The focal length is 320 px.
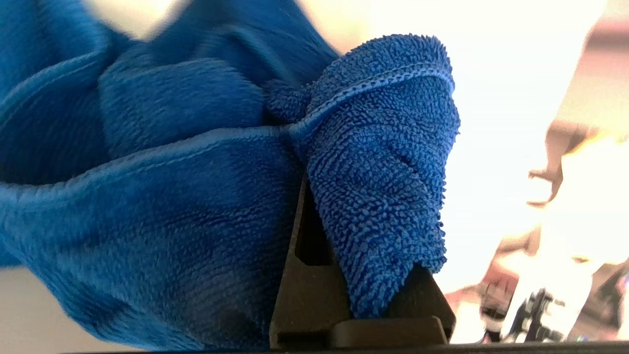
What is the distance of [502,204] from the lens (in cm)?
40.1
